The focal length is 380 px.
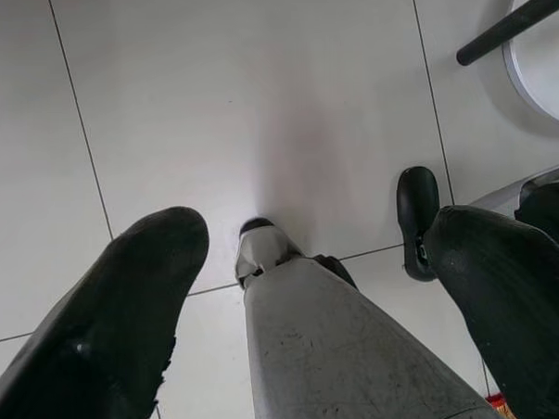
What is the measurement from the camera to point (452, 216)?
9.2 cm

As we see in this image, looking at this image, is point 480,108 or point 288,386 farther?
point 480,108

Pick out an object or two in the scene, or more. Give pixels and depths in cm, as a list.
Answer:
- floor tiles (248, 94): 60.9 cm

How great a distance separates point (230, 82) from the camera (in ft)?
1.992

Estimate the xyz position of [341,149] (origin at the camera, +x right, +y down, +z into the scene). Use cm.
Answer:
(10.3, -9.9, 62.1)

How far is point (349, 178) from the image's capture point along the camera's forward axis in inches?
24.58

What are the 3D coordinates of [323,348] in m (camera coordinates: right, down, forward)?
(0.016, 0.051, 0.139)

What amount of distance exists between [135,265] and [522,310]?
2.84 inches

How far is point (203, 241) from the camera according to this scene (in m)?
0.103

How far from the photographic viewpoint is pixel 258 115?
0.611 metres

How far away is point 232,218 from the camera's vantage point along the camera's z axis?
0.615 meters

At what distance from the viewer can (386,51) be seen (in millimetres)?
616

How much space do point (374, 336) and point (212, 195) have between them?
0.503 m

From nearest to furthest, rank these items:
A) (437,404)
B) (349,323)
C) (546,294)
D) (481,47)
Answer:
1. (546,294)
2. (437,404)
3. (349,323)
4. (481,47)

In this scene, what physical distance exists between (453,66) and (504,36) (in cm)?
9.2

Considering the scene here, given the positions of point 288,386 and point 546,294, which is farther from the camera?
point 288,386

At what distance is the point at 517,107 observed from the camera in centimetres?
62.7

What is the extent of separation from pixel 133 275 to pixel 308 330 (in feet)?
0.324
